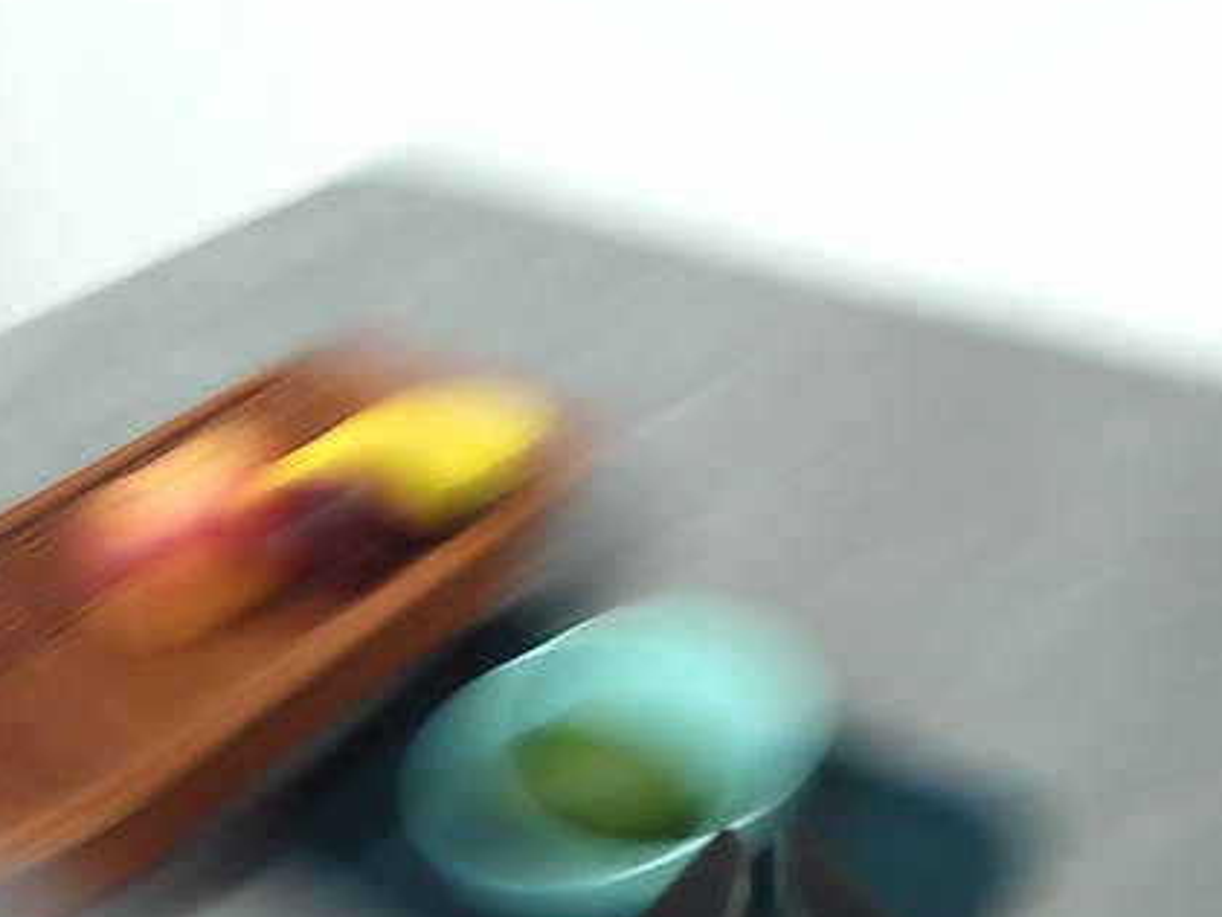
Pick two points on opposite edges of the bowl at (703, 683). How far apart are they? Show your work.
Actual size ≈ 18.1 cm
Edges: (430, 864), (814, 659)
Size in the image = √((814 - 430)² + (864 - 659)²) = 435 px
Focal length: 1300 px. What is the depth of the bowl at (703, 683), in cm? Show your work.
Depth = focal length · actual size / size in the image = 1300 · 18.1 / 435 = 54.1 cm
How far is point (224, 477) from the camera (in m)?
0.556
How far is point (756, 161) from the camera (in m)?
0.857
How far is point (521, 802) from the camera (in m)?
0.464
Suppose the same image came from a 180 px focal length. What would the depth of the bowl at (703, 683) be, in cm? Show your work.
Depth = focal length · actual size / size in the image = 180 · 18.1 / 435 = 7.5 cm
